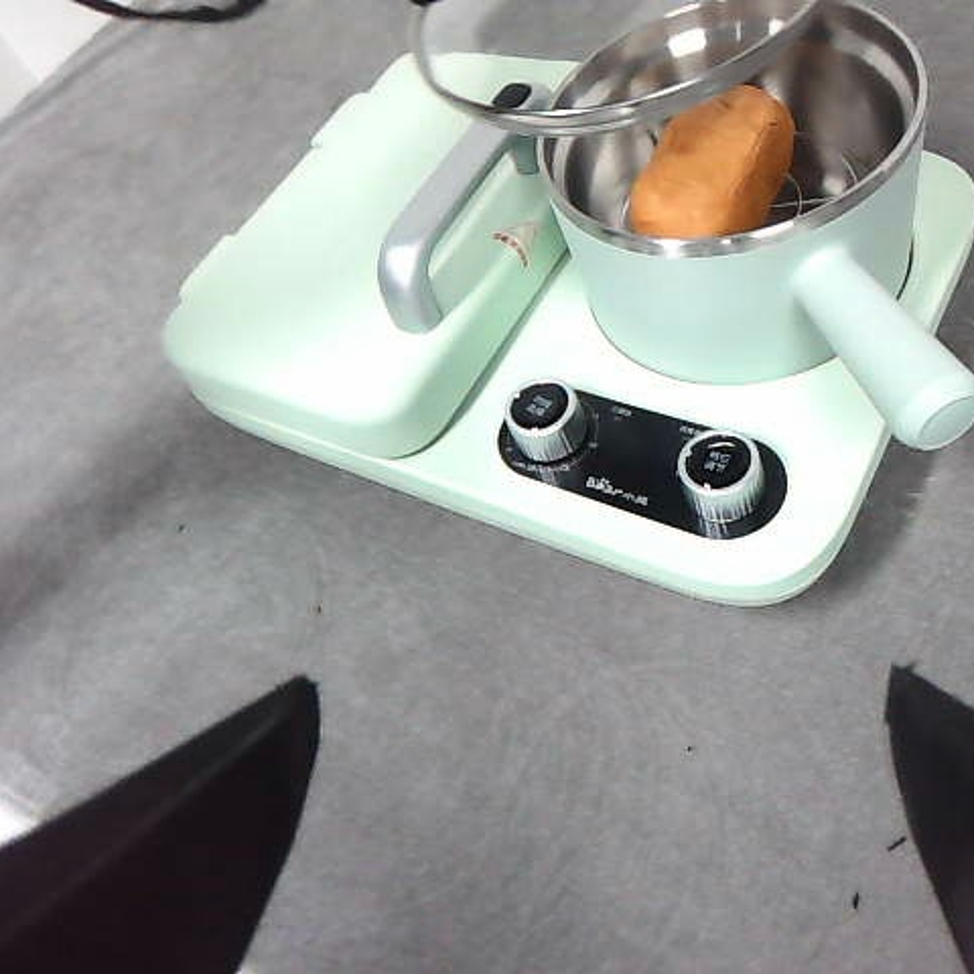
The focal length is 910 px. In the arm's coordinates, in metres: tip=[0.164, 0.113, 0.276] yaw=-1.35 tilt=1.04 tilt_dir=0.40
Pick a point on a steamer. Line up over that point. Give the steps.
Steamer: at (745, 244)
Going straight down, the gripper lands: below the image
Gap right in the image ≈ 0.022 m
Gap up in the image ≈ 0.222 m
Image right, in the arm's axes = (cos(yaw), sin(yaw)) = (cos(-1.35), sin(-1.35)) = (0.219, -0.976)
Image up, in the arm's axes = (-sin(yaw), cos(yaw)) = (0.976, 0.219)
Move = gap right * image right + gap up * image up = 0.022 * (0.219, -0.976) + 0.222 * (0.976, 0.219) = (0.221, 0.027) m
Target = tip + move = (0.164, 0.113) + (0.221, 0.027) = (0.385, 0.140) m
Length of the move = sqrt(0.221^2 + 0.027^2) = 0.223 m
Lined up already (within 0.02 m)? 0.223 >= 0.02, so no
